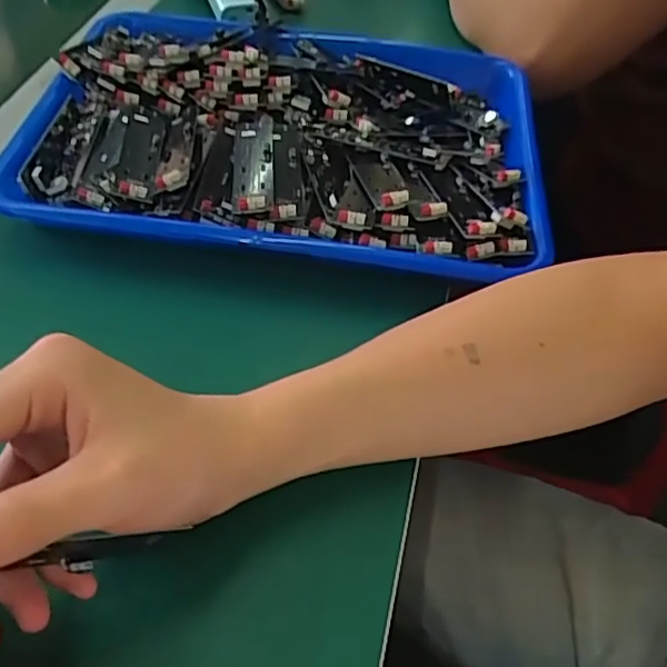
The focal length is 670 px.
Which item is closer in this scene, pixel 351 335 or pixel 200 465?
pixel 200 465

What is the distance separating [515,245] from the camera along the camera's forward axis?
1.279 ft

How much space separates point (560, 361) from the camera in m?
0.31

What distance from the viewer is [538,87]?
552 mm

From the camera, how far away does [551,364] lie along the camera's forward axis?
1.023 ft

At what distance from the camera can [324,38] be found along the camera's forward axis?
520mm

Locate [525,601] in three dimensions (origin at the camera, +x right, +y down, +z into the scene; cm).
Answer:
(12.9, 18.1, 45.2)

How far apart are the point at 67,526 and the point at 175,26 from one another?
1.453 ft

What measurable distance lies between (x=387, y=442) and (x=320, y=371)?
0.04 metres

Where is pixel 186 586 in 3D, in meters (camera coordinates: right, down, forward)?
(-0.063, 0.108, 0.279)

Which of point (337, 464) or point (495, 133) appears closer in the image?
point (337, 464)

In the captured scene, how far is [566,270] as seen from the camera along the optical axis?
1.138 feet

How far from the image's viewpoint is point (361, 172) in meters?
0.44

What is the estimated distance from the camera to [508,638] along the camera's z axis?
45.8 cm

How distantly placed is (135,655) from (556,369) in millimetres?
219

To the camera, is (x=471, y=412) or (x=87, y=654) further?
(x=471, y=412)

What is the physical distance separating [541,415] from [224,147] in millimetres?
253

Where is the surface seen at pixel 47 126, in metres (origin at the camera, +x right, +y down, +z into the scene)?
(-0.190, -0.137, 0.443)

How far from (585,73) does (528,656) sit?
435mm

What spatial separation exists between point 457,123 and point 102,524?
0.39 meters

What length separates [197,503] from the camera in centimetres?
24.2

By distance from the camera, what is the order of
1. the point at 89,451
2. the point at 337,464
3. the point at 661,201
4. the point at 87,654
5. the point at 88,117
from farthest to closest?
1. the point at 661,201
2. the point at 88,117
3. the point at 337,464
4. the point at 87,654
5. the point at 89,451

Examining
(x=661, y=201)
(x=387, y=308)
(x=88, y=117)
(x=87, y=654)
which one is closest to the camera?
(x=87, y=654)
